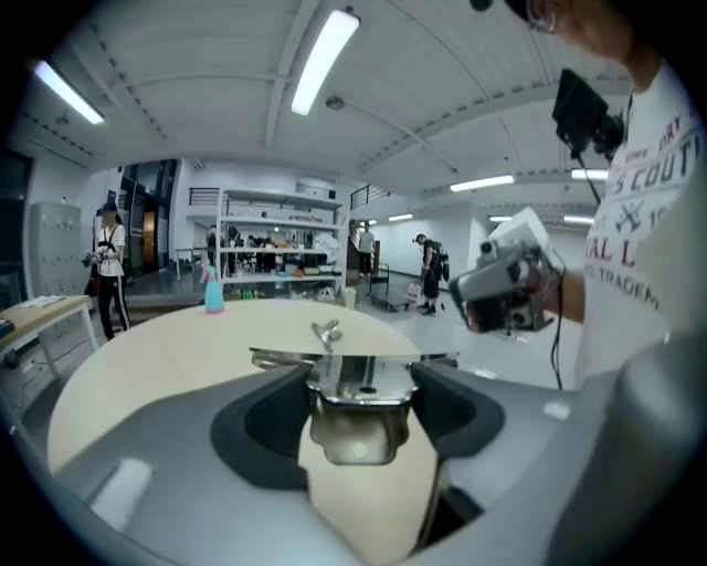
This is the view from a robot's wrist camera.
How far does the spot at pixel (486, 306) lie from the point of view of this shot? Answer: Roughly 0.17 m.
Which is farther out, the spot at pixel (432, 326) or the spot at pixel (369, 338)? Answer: The spot at pixel (432, 326).
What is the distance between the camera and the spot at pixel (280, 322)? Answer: Roughly 0.60 m.
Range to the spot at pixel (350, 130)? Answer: Roughly 2.09 m.
